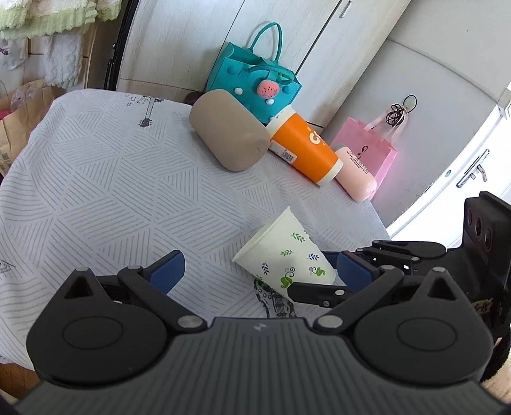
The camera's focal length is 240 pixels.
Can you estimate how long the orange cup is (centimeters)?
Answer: 13.5cm end to end.
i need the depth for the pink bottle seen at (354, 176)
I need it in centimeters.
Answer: The camera is 41.8cm from the pink bottle seen at (354, 176).
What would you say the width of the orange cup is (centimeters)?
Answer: I'd put it at 6.7cm.
